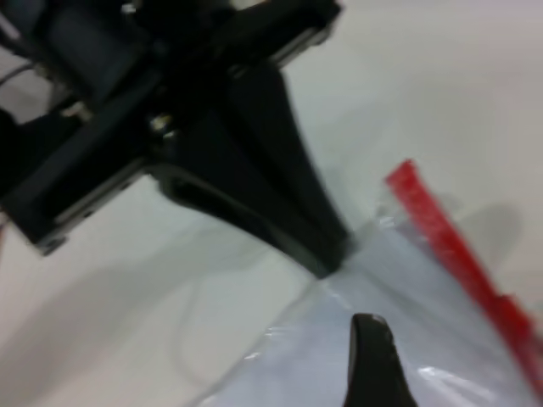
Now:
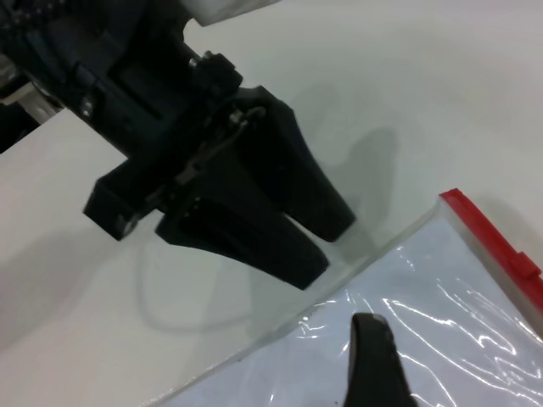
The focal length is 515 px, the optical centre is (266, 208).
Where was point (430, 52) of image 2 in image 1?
[491, 56]
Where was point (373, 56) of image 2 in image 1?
[431, 61]
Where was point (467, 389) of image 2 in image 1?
out of view
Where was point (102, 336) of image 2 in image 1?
[173, 343]
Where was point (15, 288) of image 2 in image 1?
[87, 296]
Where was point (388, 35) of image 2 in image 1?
[445, 39]
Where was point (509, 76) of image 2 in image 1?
out of view
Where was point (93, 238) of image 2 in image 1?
[159, 248]
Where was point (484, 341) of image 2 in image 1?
out of view
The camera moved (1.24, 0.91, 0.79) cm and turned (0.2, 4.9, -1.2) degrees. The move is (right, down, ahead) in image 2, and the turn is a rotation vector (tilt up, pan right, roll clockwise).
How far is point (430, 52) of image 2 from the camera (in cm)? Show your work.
Same point in image 1: (491, 56)
Lens distortion: small
With the camera's turn undone = (491, 56) rotated by (-0.2, -4.9, 1.2) degrees = (443, 67)
Shift in y = 67 - 52 = 15 px
Pixels from centre = 67 - 208 = -141 px
Depth = (focal length * move down - pixels from centre * move ahead) / shift = (515 * 0.91 - (-141) * 0.79) / 15 = (468.65 - (-111.39)) / 15 = 580.04 / 15 = 38.7 cm
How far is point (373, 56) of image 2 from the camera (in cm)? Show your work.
Same point in image 1: (431, 61)
Lens distortion: small
With the camera's turn undone = (431, 61) rotated by (-0.2, -4.9, 1.2) degrees = (386, 69)
Shift in x = 386 - 373 = 13 px
Pixels from centre = 386 - 266 = 120 px
Depth = (focal length * move right - pixels from centre * move ahead) / shift = (515 * 1.24 - 120 * 0.79) / 13 = (638.6 - 94.8) / 13 = 543.8 / 13 = 41.8 cm
